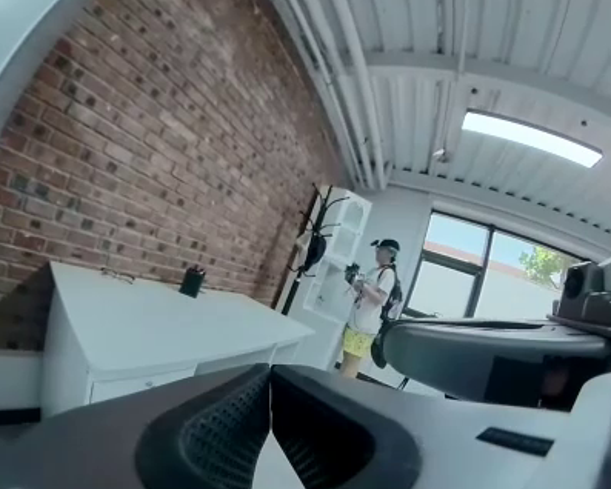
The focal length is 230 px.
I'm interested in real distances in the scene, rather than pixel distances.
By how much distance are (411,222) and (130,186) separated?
3219 mm

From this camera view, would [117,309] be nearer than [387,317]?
Yes

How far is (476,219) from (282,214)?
113.10 inches

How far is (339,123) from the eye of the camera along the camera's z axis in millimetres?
2165

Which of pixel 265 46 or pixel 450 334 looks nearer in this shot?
pixel 450 334

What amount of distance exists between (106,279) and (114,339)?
44.3 cm

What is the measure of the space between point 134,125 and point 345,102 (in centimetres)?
168.5

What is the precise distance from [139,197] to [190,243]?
38.0 cm

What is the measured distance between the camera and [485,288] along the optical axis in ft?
9.408

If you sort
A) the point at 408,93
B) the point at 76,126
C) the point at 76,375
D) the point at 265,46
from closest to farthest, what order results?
the point at 76,375
the point at 76,126
the point at 265,46
the point at 408,93

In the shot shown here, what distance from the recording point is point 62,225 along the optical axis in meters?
0.549

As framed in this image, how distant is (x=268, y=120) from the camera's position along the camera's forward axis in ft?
4.580

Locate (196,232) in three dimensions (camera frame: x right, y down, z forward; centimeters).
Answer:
(-57.3, -6.4, 113.7)

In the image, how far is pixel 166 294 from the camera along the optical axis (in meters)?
0.863

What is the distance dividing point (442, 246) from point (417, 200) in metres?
0.750

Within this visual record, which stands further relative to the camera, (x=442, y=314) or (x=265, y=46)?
(x=442, y=314)

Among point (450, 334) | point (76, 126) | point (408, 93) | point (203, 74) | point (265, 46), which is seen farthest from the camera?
point (408, 93)

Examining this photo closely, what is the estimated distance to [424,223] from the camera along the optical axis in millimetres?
3079

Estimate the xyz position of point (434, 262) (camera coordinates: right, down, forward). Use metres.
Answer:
(1.861, 0.245, 3.203)

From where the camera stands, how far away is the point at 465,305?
2.953m

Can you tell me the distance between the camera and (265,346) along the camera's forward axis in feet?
2.738

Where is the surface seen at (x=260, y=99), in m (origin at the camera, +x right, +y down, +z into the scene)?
(-0.250, -0.895, 1.276)

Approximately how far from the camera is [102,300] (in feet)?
1.673
